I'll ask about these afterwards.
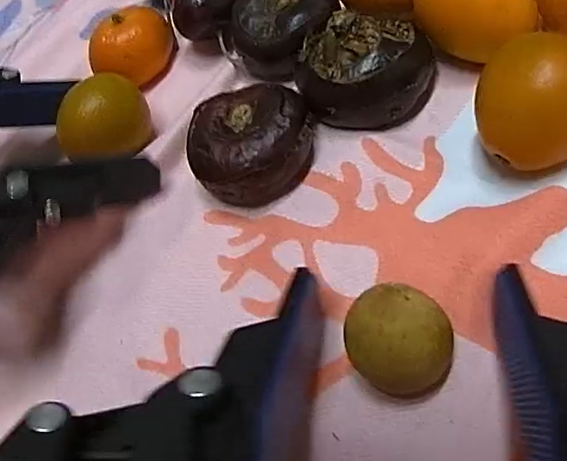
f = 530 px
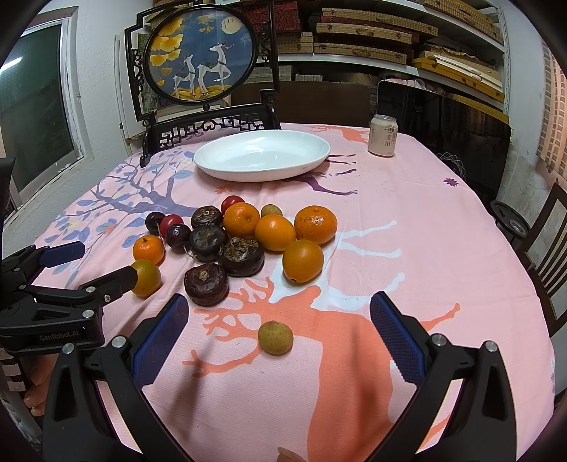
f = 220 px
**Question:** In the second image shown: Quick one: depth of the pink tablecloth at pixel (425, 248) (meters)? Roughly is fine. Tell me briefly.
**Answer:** Around 0.21 m.

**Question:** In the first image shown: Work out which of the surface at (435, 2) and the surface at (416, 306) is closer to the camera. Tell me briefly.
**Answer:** Closer: the surface at (416, 306)

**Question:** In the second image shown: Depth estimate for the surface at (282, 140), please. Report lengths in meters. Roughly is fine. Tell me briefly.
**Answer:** 0.47 m or so.

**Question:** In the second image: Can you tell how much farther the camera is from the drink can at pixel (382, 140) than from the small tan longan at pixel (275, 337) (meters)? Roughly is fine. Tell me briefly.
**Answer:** 0.27 m, approximately.

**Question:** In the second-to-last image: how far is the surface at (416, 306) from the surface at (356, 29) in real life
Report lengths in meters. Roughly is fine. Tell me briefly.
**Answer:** Somewhere around 0.09 m.

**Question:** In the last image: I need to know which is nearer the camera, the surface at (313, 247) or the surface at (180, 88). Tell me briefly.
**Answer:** That's the surface at (313, 247).

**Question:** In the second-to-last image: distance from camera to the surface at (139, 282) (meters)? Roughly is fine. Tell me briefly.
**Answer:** Maybe 0.16 m.

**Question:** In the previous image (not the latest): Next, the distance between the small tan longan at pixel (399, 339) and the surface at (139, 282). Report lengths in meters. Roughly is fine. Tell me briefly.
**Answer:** Estimated: 0.09 m.

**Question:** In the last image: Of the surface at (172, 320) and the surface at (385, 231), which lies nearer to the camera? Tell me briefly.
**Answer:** Pretty sure it's the surface at (172, 320).

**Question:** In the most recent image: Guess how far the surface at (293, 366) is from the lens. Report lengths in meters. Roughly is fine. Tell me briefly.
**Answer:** Estimated at 0.13 m.

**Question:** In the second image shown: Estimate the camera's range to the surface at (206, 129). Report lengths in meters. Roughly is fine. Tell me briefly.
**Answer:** I'd say 0.53 m.

